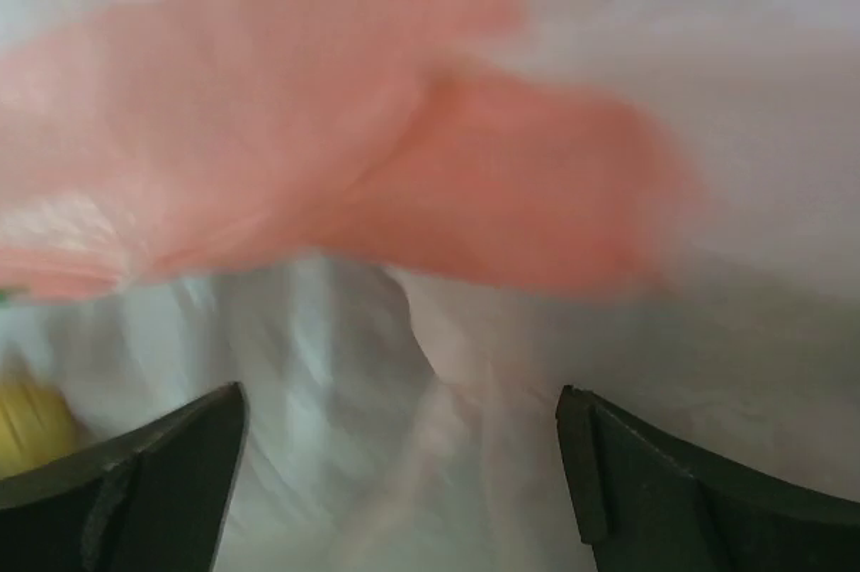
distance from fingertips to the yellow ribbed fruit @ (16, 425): 12.0 cm
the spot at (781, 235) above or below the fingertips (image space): above
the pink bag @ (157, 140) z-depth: 16.0 cm
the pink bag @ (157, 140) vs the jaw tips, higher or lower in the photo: higher
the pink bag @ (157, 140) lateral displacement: left 7.2 cm
